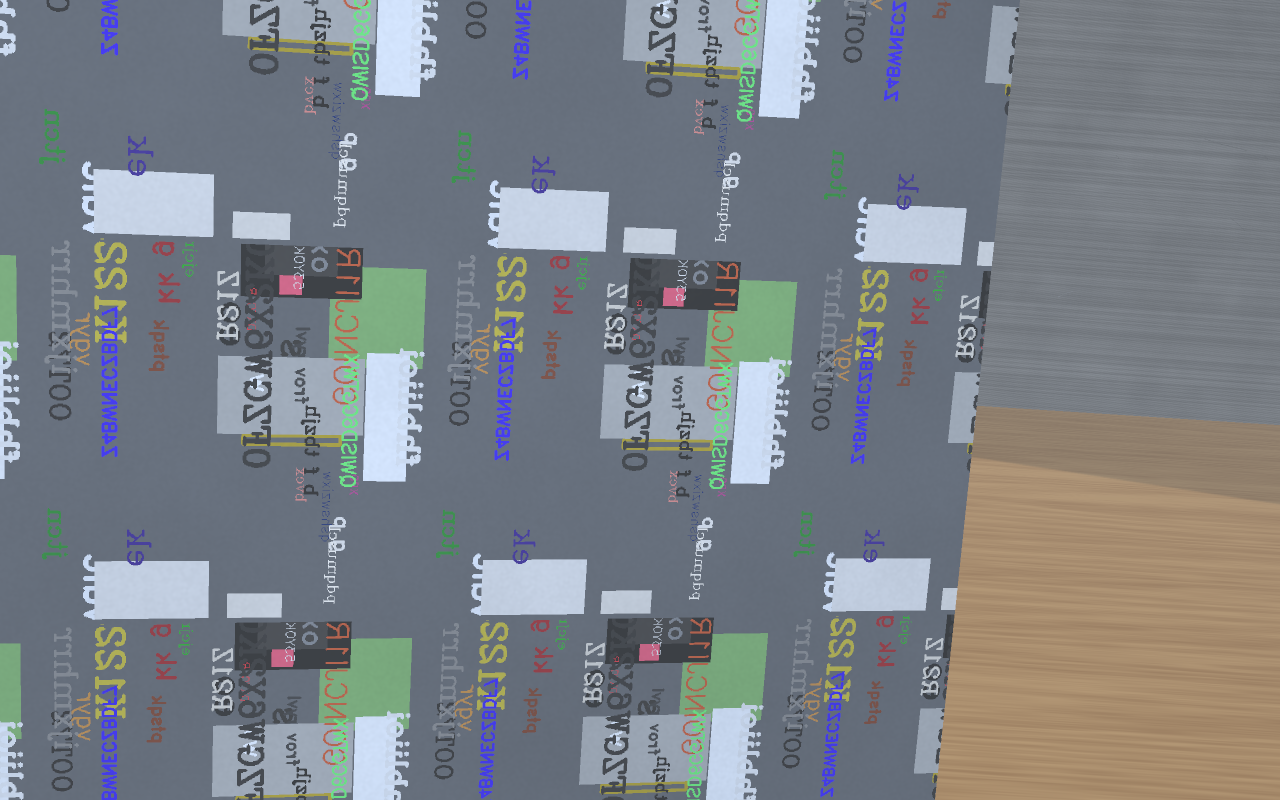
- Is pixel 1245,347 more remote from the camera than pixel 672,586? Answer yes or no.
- Yes
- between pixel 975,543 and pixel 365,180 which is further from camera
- Pixel 975,543 is the farther one.
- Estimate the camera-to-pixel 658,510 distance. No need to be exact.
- 278 mm.
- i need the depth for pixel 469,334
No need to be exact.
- Roughly 265 mm.
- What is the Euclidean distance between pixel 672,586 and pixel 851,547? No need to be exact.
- My estimate is 31 mm.
